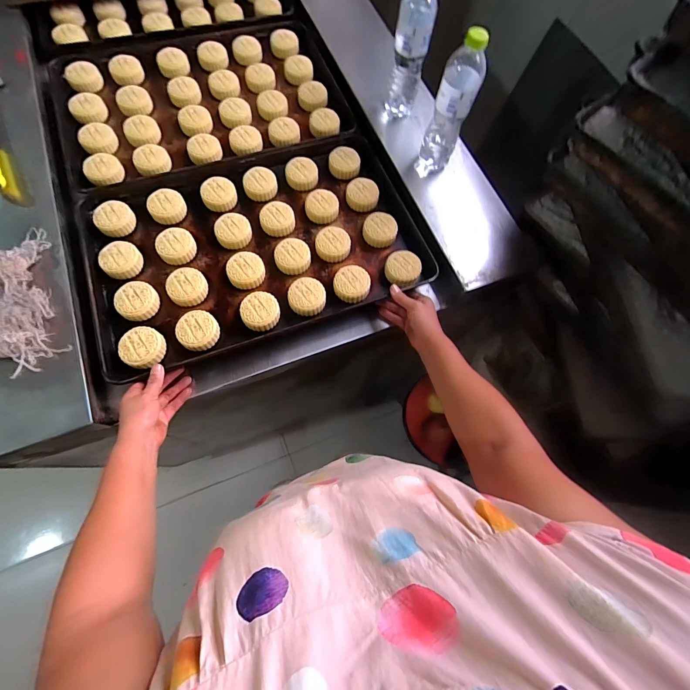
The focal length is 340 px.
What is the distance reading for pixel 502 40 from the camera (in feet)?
3.949

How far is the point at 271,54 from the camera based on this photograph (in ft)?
2.757

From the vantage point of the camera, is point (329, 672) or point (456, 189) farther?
point (456, 189)

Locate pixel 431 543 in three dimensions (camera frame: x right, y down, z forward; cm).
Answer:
(6.4, 14.9, 25.4)

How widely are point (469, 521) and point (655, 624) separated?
0.345 ft

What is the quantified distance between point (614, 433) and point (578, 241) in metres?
0.457

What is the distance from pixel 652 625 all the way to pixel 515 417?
0.257 meters

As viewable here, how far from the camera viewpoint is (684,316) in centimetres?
63.5

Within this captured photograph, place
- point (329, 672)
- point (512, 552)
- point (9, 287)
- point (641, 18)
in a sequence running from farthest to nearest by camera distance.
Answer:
point (641, 18), point (9, 287), point (512, 552), point (329, 672)

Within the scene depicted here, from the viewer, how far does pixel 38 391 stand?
52.0 centimetres

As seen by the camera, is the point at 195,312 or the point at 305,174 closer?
the point at 195,312

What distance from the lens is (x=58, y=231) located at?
612 millimetres

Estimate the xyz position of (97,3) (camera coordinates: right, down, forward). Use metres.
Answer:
(-0.606, -0.836, 0.831)

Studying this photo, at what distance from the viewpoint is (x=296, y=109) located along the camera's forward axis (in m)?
0.792

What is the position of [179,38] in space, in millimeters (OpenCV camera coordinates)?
(-396, -733, 812)

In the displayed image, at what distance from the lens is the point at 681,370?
0.680m

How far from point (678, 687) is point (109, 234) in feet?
2.786

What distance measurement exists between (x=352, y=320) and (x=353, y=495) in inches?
14.62

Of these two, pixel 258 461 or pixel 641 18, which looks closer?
pixel 641 18

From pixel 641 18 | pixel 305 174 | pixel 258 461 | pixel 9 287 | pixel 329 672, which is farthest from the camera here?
pixel 258 461

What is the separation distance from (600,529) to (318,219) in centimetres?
62.5

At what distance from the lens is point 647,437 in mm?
749

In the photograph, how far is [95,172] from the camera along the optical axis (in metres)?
0.660
